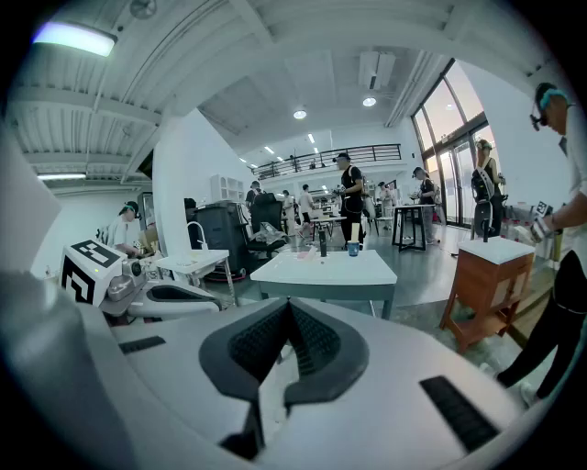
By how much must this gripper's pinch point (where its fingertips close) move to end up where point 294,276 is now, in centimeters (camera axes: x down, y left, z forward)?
(17.2, -1.6, 57.3)

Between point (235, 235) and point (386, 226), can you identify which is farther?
point (386, 226)

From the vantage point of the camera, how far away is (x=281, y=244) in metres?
1.76

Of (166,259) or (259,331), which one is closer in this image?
(259,331)

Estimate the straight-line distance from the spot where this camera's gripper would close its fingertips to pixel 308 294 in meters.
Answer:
0.61

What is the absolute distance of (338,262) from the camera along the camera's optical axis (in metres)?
0.78

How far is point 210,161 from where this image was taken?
281.6 cm

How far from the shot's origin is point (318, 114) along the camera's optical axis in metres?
5.28

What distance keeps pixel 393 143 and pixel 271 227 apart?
23.064ft

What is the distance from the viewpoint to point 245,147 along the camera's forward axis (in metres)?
6.59

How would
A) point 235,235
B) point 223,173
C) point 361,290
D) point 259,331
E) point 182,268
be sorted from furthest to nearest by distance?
point 223,173, point 235,235, point 182,268, point 361,290, point 259,331

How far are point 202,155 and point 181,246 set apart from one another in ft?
7.63

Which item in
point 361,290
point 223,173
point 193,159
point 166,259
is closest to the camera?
point 361,290

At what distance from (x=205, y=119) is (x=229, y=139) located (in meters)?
4.36

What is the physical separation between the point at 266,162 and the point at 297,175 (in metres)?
2.29

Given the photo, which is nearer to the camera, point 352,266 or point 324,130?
point 352,266

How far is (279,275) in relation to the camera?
2.314 ft

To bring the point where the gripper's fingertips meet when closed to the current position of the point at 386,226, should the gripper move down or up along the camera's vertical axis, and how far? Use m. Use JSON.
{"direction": "up", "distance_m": 0.214}

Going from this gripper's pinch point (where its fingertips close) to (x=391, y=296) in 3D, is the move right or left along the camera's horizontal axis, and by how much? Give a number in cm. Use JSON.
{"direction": "right", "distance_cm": 43.9}

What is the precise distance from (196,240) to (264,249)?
3.277ft

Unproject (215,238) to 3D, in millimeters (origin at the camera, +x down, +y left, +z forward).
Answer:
(77, 983, 1613)

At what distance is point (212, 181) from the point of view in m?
2.88

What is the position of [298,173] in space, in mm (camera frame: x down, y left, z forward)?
(-2734, -255, 6233)

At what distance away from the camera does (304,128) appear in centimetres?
577.6

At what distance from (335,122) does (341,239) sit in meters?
5.80

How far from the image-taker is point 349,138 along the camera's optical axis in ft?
18.27

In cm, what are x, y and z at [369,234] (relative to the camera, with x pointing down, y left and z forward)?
(6.6, -201.5, 340.6)
